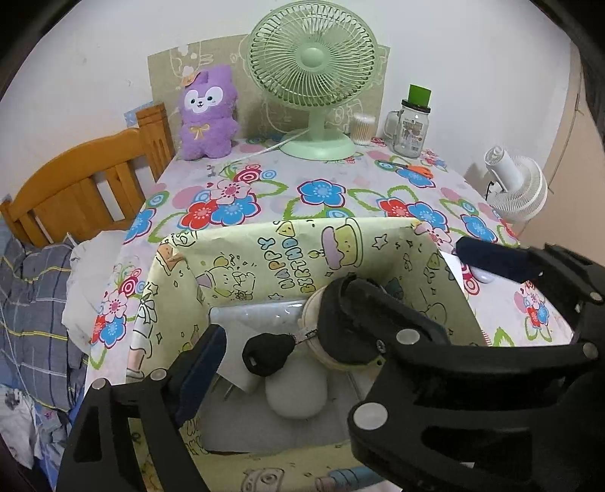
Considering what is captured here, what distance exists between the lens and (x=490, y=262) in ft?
0.342

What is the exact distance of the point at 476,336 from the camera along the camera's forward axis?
0.104 m

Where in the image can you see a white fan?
(518, 189)

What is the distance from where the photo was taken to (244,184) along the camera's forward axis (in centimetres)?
36.8

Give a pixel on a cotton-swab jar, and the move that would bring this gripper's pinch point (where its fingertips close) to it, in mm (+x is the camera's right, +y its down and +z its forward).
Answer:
[364,129], offset (145, -362, 352)

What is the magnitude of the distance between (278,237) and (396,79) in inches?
24.22

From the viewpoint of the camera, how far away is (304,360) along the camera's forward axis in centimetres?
15.7

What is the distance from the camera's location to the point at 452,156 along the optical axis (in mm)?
645

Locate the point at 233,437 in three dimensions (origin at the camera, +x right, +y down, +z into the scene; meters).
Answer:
(-0.055, 0.132, 0.135)

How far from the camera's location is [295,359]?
156 mm

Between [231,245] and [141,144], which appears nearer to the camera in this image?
[231,245]

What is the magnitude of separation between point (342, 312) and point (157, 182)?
443mm

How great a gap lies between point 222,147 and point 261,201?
0.707 feet

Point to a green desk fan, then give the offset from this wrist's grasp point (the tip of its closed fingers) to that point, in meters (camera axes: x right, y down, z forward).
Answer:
(314, 72), offset (0.015, -0.331, 0.138)

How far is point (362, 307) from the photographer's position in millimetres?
89

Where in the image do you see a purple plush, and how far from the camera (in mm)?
(208, 114), 374 mm

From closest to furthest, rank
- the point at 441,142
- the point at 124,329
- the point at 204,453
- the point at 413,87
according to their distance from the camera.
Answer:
the point at 204,453, the point at 124,329, the point at 413,87, the point at 441,142

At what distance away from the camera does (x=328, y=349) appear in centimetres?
15.0

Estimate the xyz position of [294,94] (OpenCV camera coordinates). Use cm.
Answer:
(-1.7, -28.2, 31.2)

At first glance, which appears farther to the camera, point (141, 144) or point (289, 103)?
point (141, 144)

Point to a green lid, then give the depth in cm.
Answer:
(419,96), 37.4 cm

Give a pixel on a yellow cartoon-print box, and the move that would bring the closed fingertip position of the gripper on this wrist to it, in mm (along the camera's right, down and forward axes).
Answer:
[272, 246], offset (-22, -47, 29)

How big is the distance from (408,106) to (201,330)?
0.570m
